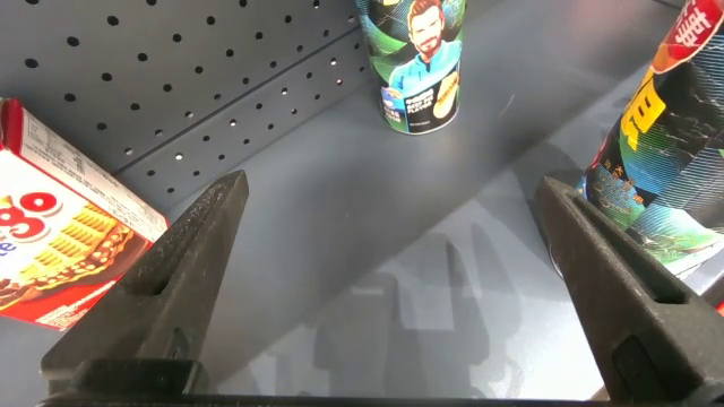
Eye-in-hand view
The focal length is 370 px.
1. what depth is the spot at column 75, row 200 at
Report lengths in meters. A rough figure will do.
Somewhere near 0.21 m.
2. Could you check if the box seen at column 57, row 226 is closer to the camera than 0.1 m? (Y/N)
N
